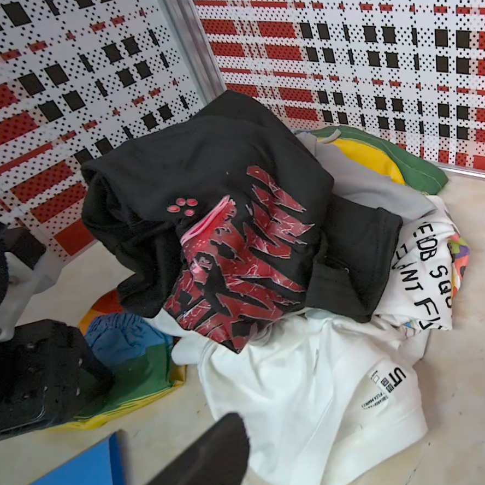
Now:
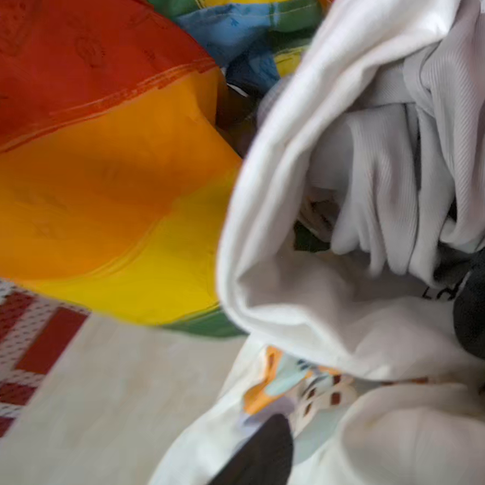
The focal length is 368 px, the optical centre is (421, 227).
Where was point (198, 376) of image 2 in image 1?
hidden
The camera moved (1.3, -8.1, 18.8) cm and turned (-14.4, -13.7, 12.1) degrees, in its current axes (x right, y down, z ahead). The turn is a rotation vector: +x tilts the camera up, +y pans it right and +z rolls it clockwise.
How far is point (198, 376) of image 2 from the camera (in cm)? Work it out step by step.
Same point in image 1: hidden, so can't triangulate
Depth ≈ 28.6 cm
